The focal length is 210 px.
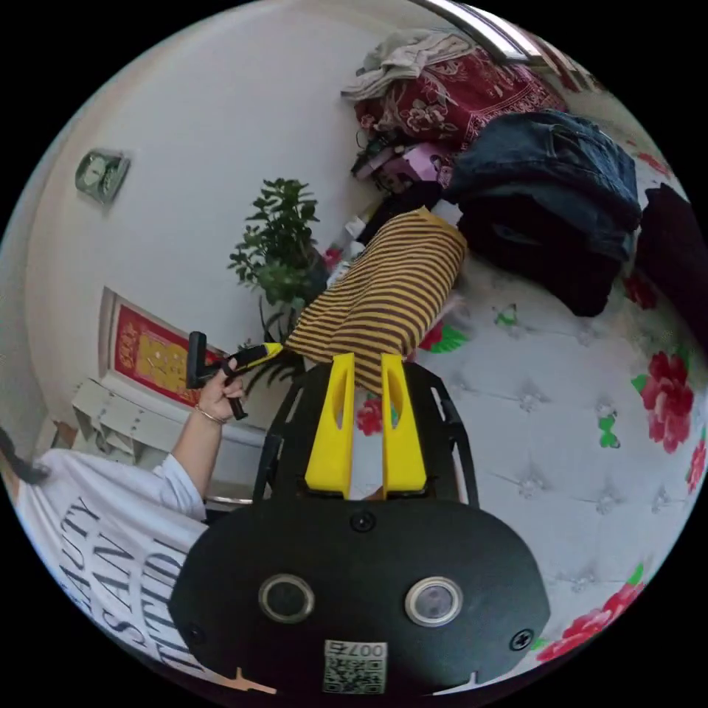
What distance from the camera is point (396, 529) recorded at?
0.042 m

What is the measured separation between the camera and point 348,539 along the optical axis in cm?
4.1

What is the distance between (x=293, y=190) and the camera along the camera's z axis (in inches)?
23.86

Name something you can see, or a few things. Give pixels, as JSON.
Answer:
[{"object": "dark blue denim garment", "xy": [553, 158]}, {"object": "red patterned cloth", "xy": [457, 92]}, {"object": "leafy green potted plant", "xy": [280, 243]}]

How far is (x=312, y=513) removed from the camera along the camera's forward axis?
0.046 meters

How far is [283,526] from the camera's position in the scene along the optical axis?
0.140 ft
